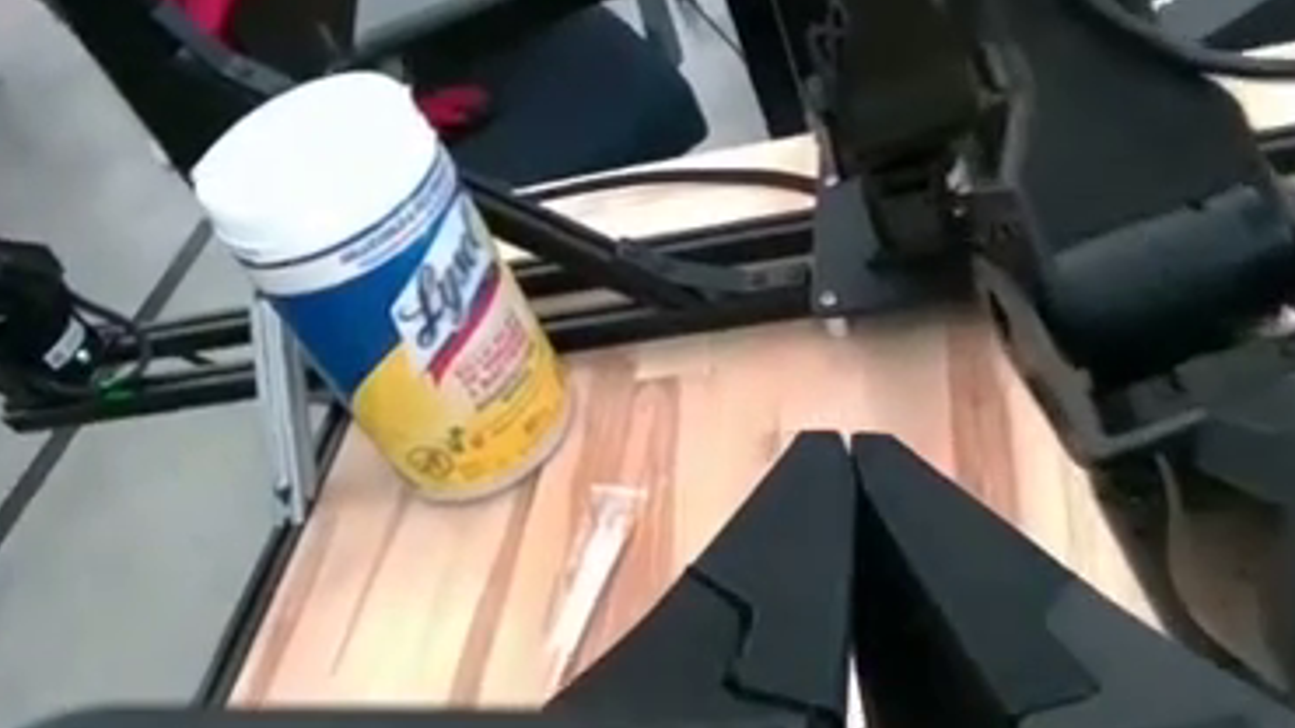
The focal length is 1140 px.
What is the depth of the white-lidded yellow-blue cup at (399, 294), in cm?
57.5
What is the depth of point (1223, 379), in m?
0.263
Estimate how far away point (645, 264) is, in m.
0.642
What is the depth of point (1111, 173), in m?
0.272
